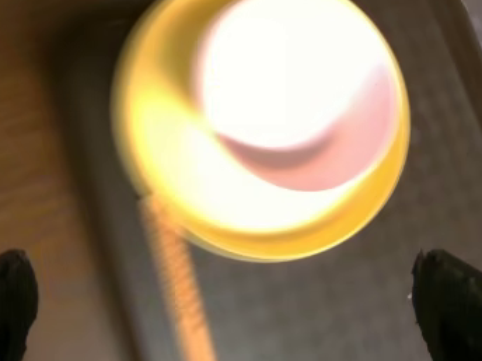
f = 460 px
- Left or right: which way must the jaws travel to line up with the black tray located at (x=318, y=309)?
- Right, that's it.
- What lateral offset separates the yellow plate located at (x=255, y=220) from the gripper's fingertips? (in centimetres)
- Close to 2.0 centimetres right.
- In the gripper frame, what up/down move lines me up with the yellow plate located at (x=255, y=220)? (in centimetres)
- Move 11.0 centimetres down.
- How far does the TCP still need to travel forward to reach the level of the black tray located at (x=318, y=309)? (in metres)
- 0.134 metres ahead.
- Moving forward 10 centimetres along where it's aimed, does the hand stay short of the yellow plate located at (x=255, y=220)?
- yep
